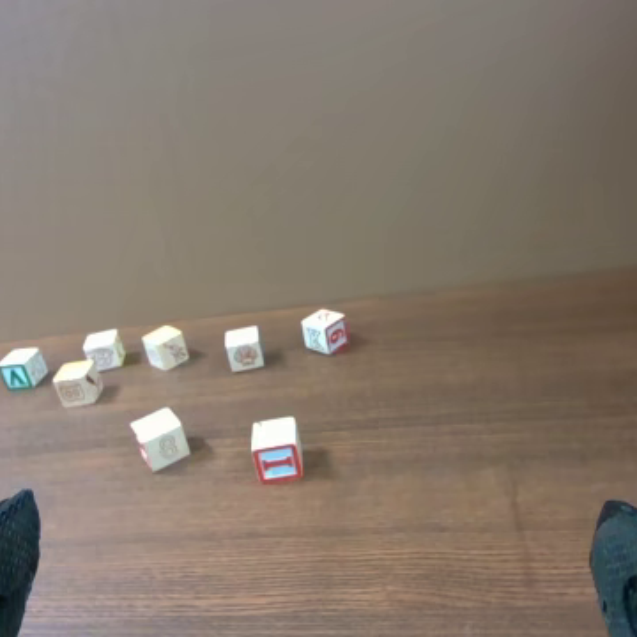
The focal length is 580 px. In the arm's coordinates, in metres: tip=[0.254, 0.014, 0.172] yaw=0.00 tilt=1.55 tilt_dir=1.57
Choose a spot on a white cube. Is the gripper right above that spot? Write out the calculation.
White cube: pixel (158, 432)
Going straight down, the gripper lands: below the picture
Gap right in the picture ~ -0.139 m
Gap up in the picture ~ 0.262 m
Picture right, in the arm's axes = (cos(yaw), sin(yaw)) = (cos(0.00), sin(0.00)) = (1.000, 0.000)
Picture up, in the arm's axes = (-sin(yaw), cos(yaw)) = (0.000, 1.000)
Move = gap right * picture right + gap up * picture up = -0.139 * (1.000, 0.000) + 0.262 * (0.000, 1.000) = (-0.139, 0.262) m
Target = tip + move = (0.254, 0.014) + (-0.139, 0.262) = (0.115, 0.276) m
Distance to move = sqrt((-0.139)**2 + 0.262**2) = 0.297 m
Lined up (within 0.02 m)? 0.297 >= 0.02, so no
